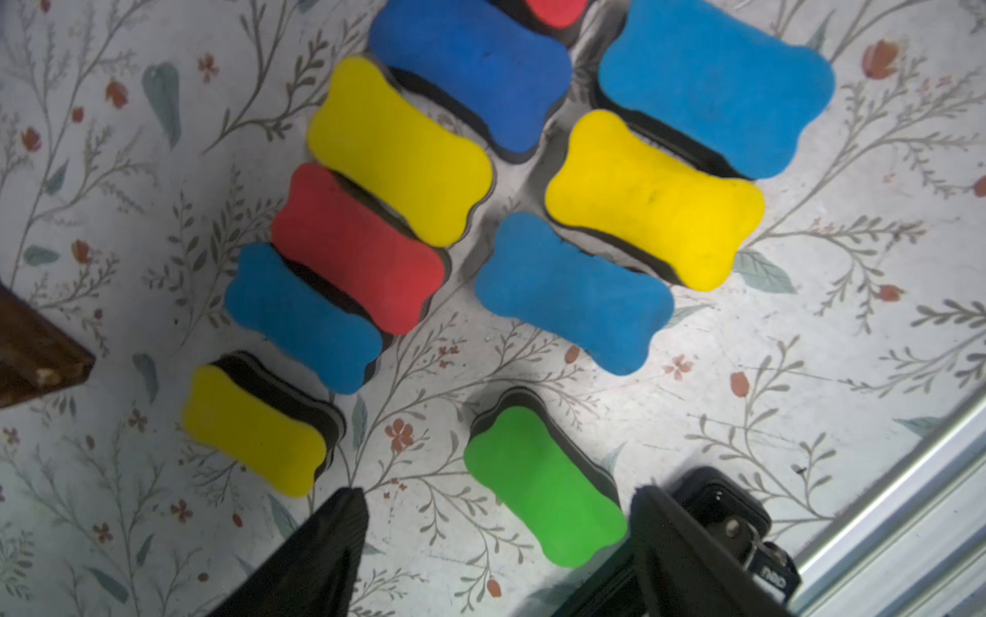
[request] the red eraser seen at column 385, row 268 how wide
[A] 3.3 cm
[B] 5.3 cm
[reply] A
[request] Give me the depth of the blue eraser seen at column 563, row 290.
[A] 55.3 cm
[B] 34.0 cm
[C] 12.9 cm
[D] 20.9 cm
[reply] C
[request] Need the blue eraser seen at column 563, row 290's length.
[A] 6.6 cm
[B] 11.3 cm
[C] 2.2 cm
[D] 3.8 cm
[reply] A
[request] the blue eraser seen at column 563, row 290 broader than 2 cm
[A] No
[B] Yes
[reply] B
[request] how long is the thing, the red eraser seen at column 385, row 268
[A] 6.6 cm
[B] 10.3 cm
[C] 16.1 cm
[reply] A
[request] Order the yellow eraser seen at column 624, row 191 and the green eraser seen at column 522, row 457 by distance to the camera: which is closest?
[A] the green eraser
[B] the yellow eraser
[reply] B
